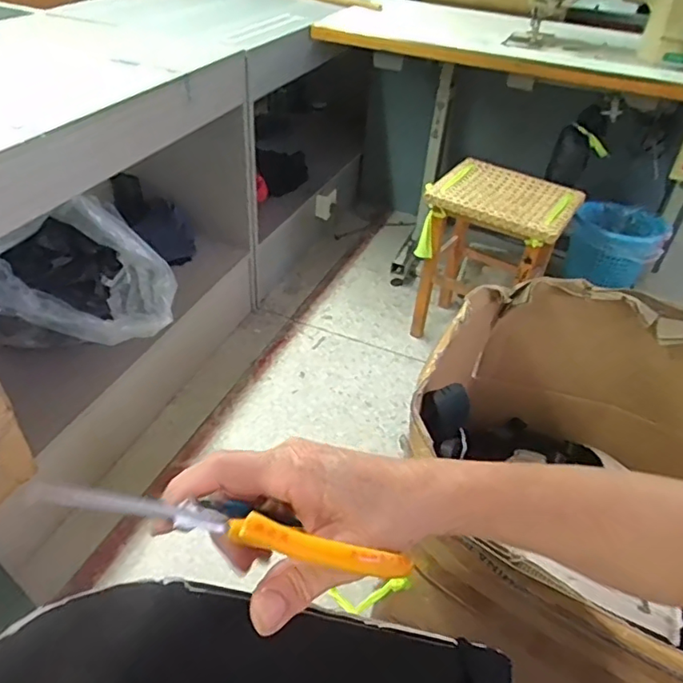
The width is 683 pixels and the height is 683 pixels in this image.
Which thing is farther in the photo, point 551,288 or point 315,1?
point 315,1

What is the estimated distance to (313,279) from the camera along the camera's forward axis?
215.5 cm

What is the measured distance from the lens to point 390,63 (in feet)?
5.412

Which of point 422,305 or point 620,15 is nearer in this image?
point 422,305

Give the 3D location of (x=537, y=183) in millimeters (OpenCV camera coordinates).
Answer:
(507, -410, 1473)

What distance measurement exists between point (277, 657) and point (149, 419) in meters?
1.301

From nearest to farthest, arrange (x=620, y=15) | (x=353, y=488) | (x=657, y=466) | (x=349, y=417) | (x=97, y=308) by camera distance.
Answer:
(x=353, y=488) → (x=657, y=466) → (x=97, y=308) → (x=349, y=417) → (x=620, y=15)

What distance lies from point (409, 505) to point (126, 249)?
1033mm

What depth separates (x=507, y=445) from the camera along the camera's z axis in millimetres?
1074

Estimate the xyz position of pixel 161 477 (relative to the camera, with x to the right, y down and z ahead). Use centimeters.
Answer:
(-43.3, 32.7, 136.9)

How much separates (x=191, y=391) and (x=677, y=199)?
146.0 cm

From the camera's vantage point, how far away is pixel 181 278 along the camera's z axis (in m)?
1.668

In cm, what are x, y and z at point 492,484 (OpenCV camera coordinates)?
(7.7, 7.3, 28.9)

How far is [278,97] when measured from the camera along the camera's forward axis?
8.358 feet

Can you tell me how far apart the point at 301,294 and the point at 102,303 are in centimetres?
101.1

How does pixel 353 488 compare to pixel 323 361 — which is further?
pixel 323 361

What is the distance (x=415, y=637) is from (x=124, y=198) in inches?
63.85

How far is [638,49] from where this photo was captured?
1.409 m

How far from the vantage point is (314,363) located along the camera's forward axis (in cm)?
165.1

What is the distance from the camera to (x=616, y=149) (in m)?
1.502

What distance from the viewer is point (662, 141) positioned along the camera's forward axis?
56.42 inches

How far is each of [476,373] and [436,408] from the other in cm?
36.4

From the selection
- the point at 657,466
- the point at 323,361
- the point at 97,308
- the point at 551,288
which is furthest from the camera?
the point at 323,361
